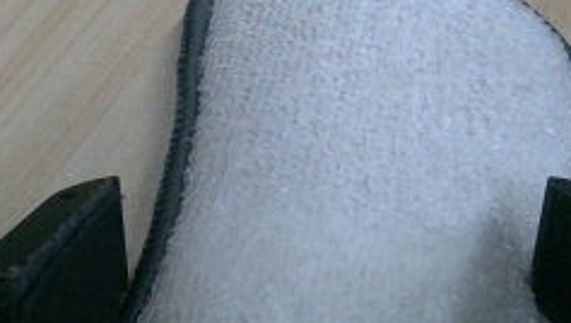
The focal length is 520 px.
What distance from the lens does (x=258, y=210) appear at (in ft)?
0.30

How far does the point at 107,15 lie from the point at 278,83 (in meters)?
0.06

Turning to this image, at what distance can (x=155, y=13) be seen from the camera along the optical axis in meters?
0.14

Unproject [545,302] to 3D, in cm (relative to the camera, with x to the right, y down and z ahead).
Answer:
(4.4, 2.4, 8.9)

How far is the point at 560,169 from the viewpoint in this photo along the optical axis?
10.6cm

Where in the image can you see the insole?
(377, 232)

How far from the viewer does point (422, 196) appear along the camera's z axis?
0.10m

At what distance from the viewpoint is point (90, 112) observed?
12.4cm

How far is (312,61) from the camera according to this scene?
0.11 meters

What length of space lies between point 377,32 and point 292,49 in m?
0.02

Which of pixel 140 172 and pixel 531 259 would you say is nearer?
pixel 531 259

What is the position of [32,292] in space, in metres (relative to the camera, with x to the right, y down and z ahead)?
(-0.030, 0.015, 0.061)

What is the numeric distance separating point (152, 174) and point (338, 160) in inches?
1.78

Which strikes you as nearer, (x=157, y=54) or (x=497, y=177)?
(x=497, y=177)

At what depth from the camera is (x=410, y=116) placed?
0.10 m

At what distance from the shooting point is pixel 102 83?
128 millimetres

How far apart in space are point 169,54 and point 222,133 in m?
0.04

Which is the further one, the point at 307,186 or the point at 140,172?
the point at 140,172
